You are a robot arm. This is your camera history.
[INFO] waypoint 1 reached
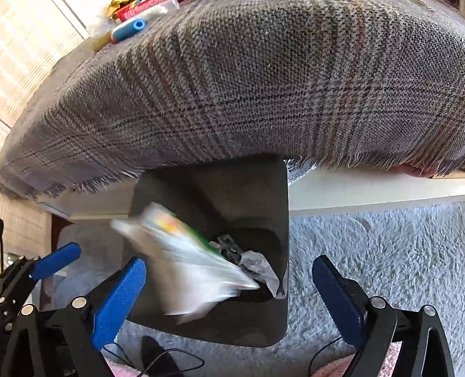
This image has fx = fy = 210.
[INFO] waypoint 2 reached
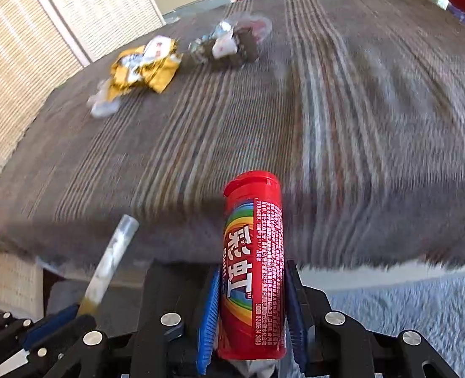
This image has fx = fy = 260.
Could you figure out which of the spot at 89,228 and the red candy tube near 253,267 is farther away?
spot at 89,228
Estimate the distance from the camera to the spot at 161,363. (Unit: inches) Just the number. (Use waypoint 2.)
2.3
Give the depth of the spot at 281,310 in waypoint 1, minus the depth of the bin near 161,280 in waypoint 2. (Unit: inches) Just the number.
-6.7
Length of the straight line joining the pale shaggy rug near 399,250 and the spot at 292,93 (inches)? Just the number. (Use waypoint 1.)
16.0
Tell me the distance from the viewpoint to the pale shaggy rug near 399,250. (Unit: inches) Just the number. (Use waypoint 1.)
12.7
